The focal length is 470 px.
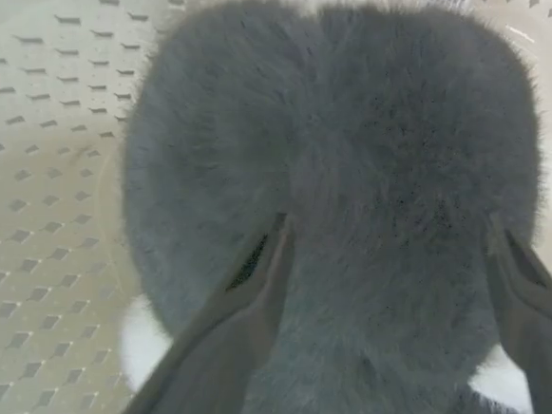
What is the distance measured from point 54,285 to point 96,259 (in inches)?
0.95

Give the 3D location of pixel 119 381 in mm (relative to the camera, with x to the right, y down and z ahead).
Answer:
(-68, 78, 233)

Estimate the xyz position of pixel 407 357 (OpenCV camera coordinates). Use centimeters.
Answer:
(3.6, 4.3, 12.9)

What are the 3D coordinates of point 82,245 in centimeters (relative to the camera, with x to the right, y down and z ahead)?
(-8.5, 1.7, 23.8)

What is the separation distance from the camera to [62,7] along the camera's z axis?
0.146 meters

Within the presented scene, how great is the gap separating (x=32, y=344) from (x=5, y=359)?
0.039ft

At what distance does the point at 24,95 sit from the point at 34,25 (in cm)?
4.2

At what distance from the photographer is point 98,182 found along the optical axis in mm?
248

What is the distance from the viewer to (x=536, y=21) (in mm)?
187

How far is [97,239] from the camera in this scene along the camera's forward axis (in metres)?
0.245

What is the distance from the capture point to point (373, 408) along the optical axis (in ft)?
0.453

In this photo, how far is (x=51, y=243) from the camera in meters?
0.225

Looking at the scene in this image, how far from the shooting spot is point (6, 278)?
0.205 meters

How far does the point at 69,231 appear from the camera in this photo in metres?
0.234

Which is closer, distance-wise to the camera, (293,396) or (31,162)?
(293,396)

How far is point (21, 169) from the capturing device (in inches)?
8.25

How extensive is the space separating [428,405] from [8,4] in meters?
0.164

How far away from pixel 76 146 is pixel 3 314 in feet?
0.241

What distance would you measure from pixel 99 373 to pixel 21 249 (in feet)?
0.204
